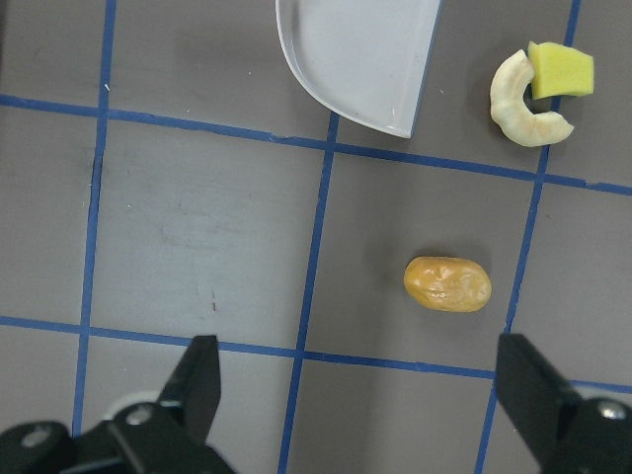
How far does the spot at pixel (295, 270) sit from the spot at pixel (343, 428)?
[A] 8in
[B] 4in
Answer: A
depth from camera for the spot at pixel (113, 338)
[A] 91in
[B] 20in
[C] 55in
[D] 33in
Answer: B
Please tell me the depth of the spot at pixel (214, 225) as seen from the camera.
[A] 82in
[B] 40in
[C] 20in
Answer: C
